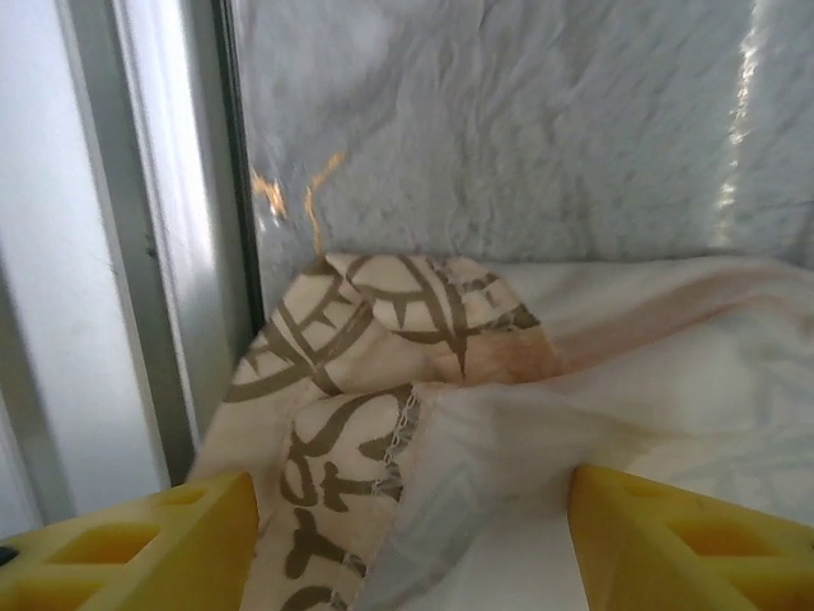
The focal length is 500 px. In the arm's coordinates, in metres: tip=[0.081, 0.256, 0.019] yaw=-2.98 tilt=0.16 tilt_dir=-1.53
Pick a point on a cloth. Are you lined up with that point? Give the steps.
Cloth: at (416, 404)
Going straight down, the gripper lands at: (414, 494)
Offset right in the picture ≈ 0.000 m
Offset up in the picture ≈ 0.021 m
Picture right, in the arm's axes = (cos(yaw), sin(yaw)) = (cos(-2.98), sin(-2.98)) = (-0.987, -0.161)
Picture up, in the arm's axes = (-sin(yaw), cos(yaw)) = (0.161, -0.987)
Move = offset right * picture right + offset up * picture up = 0.000 * (-0.987, -0.161) + 0.021 * (0.161, -0.987) = (0.003, -0.021) m
Target = tip + move = (0.081, 0.256) + (0.003, -0.021) = (0.084, 0.235) m
Distance to move = sqrt(0.003^2 + (-0.021)^2) = 0.021 m
Lined up (within 0.02 m)? 0.021 >= 0.02, so no
